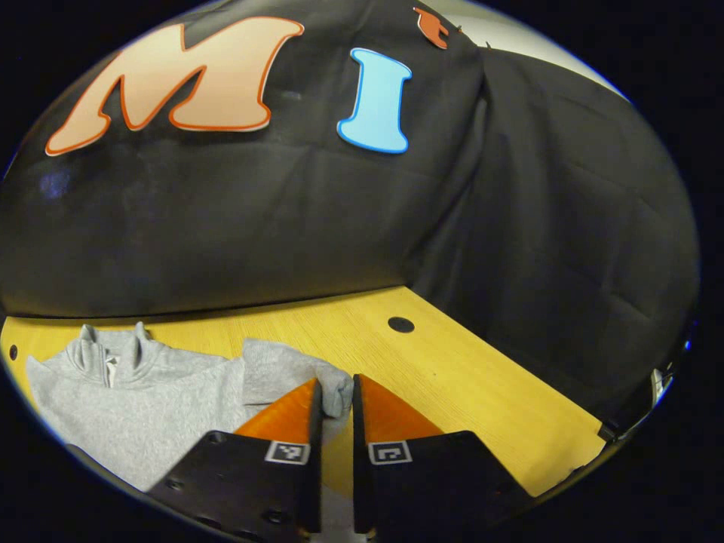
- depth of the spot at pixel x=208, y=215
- 0.25m.
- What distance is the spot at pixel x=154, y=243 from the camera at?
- 0.22m.
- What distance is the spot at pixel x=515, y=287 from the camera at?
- 0.56m.
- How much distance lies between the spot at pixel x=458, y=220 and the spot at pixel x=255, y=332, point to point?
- 0.55m.
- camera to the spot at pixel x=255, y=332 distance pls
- 0.32m.
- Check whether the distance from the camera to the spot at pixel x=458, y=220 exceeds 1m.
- No.
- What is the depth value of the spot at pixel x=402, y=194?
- 0.43m.
